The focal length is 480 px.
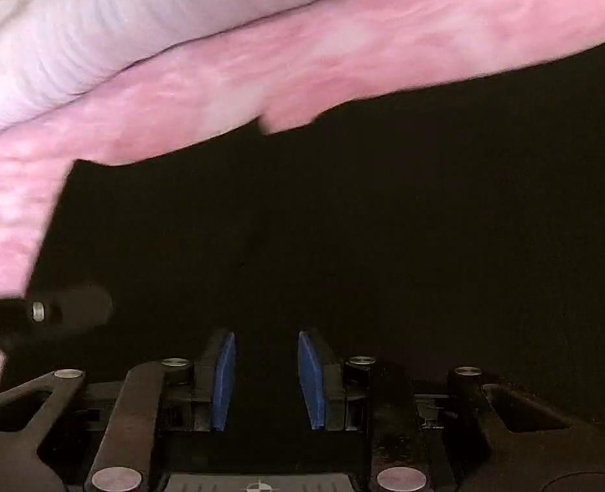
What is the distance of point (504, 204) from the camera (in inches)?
7.49

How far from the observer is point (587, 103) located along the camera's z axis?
0.630 ft

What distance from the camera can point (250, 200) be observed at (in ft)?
0.838

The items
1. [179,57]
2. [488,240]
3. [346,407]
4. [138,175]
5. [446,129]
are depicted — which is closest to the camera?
[346,407]

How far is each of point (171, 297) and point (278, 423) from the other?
0.307 ft

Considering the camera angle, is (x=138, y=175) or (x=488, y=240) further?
(x=138, y=175)

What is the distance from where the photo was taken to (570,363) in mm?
148

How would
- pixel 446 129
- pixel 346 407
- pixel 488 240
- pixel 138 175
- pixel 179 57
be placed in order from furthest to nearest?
1. pixel 179 57
2. pixel 138 175
3. pixel 446 129
4. pixel 488 240
5. pixel 346 407

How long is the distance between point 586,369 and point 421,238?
87 millimetres

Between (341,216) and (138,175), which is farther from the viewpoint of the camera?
(138,175)

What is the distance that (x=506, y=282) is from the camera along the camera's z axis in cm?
17.5

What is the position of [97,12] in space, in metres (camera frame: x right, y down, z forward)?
(-0.176, -0.202, 0.361)

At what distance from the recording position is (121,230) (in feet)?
0.961

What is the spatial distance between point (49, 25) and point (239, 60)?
0.214m

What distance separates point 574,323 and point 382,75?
17.6 cm

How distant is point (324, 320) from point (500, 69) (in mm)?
156

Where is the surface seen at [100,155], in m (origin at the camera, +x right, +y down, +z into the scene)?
(-0.163, -0.074, 0.368)

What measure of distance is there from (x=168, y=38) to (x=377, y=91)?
20.6 centimetres

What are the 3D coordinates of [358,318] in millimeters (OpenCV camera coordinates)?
(23, 29, 196)

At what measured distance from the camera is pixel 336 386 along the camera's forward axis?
96 millimetres

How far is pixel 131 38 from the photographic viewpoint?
1.219ft

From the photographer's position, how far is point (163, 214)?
0.282 meters

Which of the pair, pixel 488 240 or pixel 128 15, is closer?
pixel 488 240
